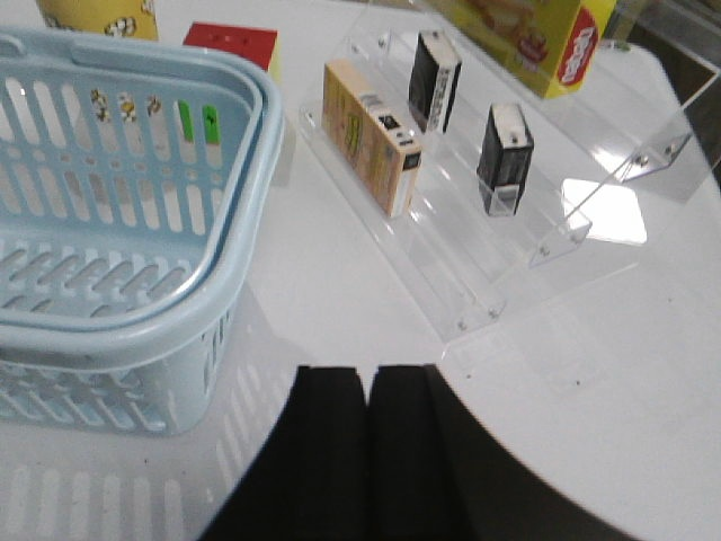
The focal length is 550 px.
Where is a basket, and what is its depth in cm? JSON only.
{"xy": [141, 145], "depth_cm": 41.1}
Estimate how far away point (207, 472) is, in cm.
37.1
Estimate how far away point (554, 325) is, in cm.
47.8
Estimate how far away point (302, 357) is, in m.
0.433
